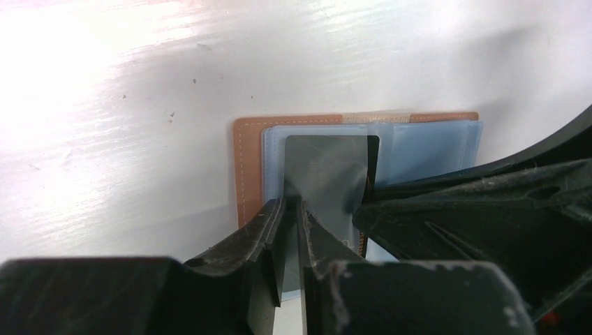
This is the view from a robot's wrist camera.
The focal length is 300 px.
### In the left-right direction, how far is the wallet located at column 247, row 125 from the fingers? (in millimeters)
left 20 millimeters

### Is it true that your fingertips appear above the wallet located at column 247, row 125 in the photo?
no

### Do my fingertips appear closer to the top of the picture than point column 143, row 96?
no

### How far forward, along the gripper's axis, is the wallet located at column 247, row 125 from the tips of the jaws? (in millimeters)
approximately 25 millimeters

